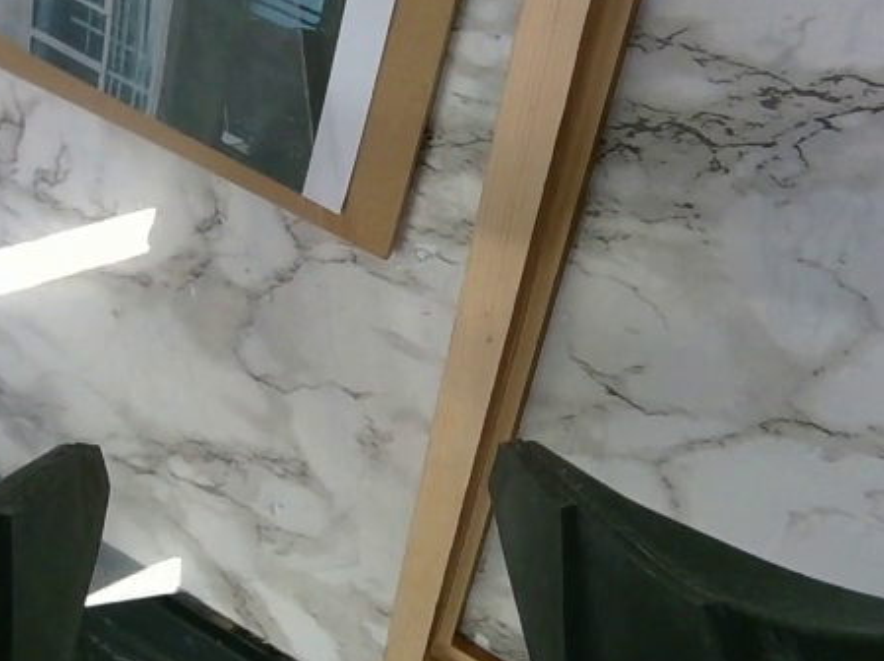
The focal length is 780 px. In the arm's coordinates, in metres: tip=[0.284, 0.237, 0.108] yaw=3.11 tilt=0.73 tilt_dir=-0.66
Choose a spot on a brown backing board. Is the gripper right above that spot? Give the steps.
Brown backing board: at (428, 46)
Where the gripper would land: (470, 324)
Offset right in the picture ≈ -0.023 m
Offset up in the picture ≈ 0.066 m
Picture right, in the arm's axes = (cos(yaw), sin(yaw)) = (cos(3.11), sin(3.11)) = (-1.000, 0.032)
Picture up, in the arm's axes = (-sin(yaw), cos(yaw)) = (-0.032, -1.000)
Move = offset right × picture right + offset up × picture up = -0.023 × (-1.000, 0.032) + 0.066 × (-0.032, -1.000) = (0.021, -0.067) m
Goal = tip + move = (0.284, 0.237) + (0.021, -0.067) = (0.305, 0.170) m
Length of the move = √(0.021² + (-0.067)²) = 0.070 m
Lined up (within 0.02 m)? 0.070 ≥ 0.02, so no
